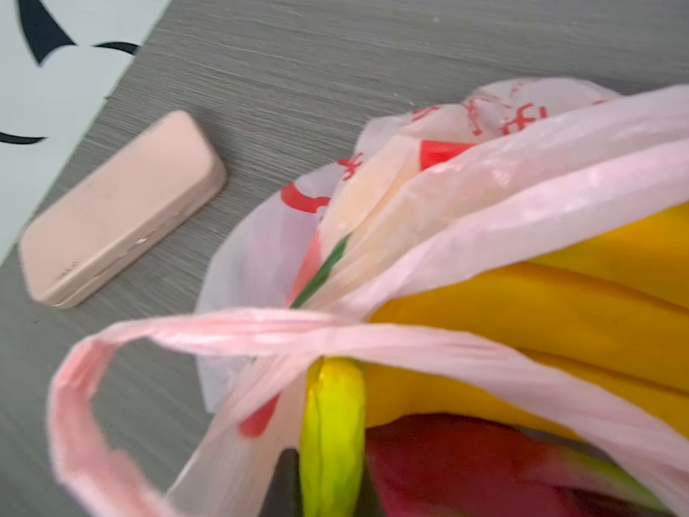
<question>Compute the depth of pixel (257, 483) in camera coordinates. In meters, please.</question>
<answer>About 0.126 m.</answer>
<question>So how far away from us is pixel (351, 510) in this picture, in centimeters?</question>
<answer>Approximately 7.8 cm.</answer>
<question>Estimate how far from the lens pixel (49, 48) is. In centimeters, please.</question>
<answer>40.0 cm.</answer>
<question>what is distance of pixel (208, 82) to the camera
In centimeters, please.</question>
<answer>Its depth is about 37.1 cm.</answer>
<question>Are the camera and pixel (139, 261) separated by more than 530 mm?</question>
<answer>no</answer>
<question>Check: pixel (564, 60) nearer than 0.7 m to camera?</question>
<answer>yes</answer>
